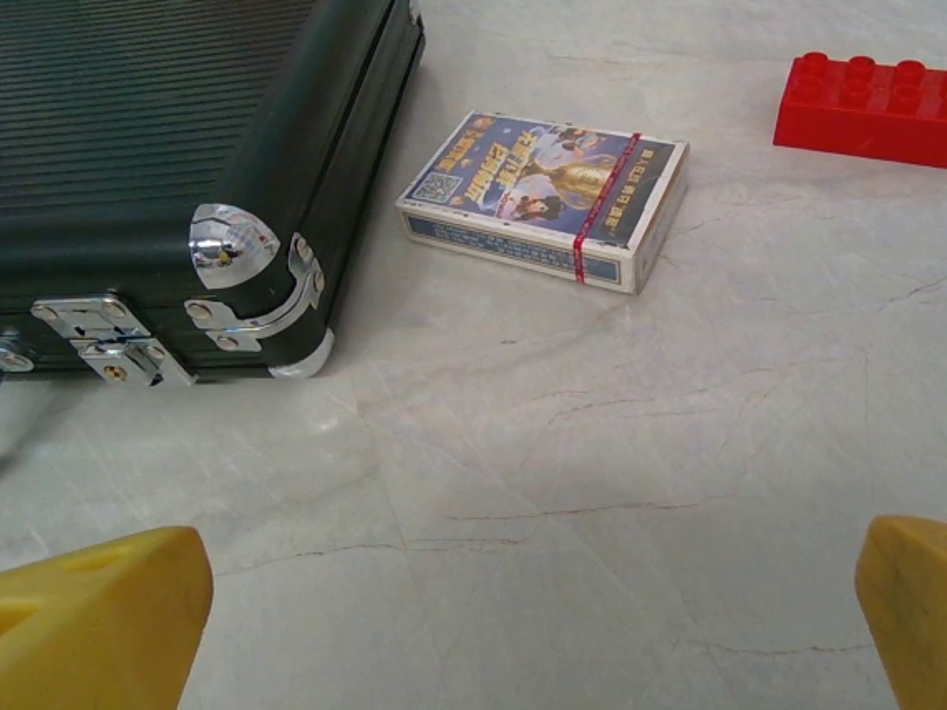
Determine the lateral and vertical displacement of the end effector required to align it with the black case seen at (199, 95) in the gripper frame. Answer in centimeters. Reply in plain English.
You'd move 10.3 centimeters left and 4.4 centimeters up.
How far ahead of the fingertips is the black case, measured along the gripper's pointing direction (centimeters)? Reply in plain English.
Estimated 14.4 centimeters.
